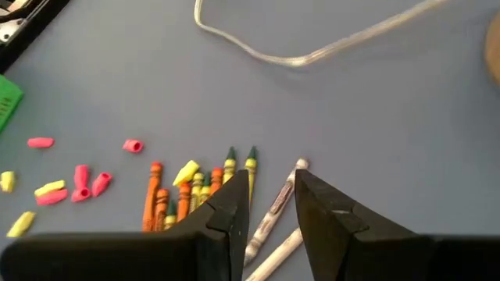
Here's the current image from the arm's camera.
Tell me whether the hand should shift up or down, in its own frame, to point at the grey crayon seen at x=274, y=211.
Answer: down
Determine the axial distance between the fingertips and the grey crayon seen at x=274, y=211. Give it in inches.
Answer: 2.3
